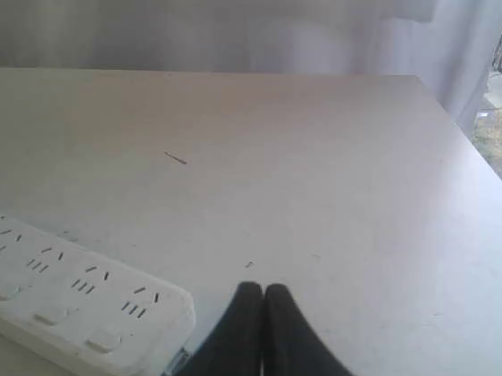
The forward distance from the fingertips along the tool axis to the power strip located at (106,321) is 0.099 m.
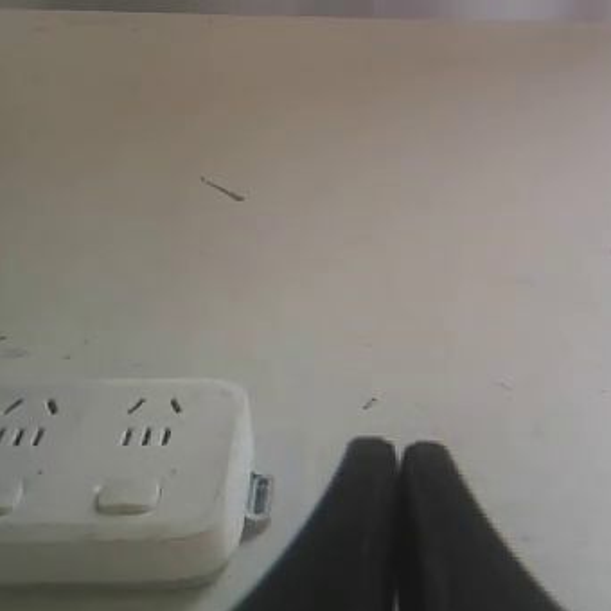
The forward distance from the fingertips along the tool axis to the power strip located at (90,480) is 0.112 m.
